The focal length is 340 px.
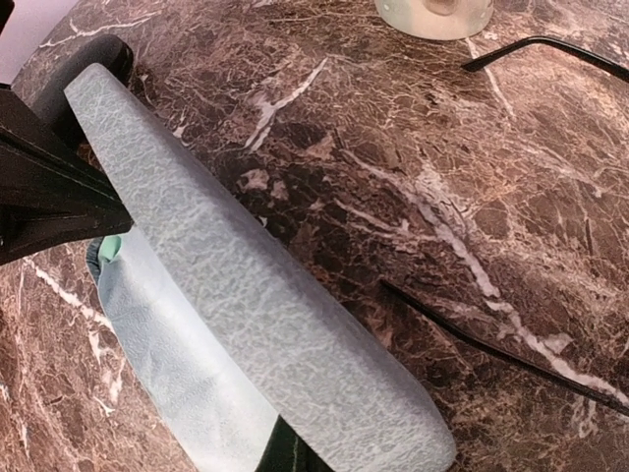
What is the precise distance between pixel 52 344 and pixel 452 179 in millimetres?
251

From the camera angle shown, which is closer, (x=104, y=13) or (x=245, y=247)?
(x=245, y=247)

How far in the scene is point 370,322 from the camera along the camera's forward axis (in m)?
0.13

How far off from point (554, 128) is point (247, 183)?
158 mm

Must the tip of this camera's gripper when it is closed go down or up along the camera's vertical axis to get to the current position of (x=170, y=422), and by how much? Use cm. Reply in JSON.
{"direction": "down", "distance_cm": 3.0}

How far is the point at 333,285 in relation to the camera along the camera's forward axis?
0.452 ft

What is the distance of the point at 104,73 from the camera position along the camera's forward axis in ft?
0.30

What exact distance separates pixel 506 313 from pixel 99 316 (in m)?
0.20

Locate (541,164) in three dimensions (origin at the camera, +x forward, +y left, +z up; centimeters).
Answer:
(12.8, -10.9, 3.3)

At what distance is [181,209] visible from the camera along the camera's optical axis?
2.55 inches

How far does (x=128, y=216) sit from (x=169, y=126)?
0.09m

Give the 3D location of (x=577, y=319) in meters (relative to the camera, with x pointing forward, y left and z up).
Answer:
(0.106, -0.114, -0.034)

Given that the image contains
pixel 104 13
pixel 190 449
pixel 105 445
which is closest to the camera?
pixel 190 449

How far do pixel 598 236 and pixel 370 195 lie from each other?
0.361 ft

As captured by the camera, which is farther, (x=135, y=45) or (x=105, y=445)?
(x=135, y=45)

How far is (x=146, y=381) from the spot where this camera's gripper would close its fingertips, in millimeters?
81

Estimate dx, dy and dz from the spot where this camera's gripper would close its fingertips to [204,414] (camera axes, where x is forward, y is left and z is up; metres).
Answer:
(0.028, 0.042, -0.021)

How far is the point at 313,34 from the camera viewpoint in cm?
18.3

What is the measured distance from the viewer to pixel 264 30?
19.5 centimetres

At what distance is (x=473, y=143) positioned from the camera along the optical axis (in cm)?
13.9

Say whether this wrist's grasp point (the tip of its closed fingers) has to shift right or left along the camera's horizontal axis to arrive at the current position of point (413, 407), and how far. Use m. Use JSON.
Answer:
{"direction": "right", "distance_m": 0.017}

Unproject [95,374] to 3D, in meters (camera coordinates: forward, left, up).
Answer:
(0.155, 0.119, -0.078)

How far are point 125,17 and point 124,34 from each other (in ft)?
0.13

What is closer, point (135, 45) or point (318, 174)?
point (318, 174)

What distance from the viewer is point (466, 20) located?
0.464 feet

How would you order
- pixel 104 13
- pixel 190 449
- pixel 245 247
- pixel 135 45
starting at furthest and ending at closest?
pixel 104 13
pixel 135 45
pixel 190 449
pixel 245 247

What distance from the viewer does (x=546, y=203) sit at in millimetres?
123
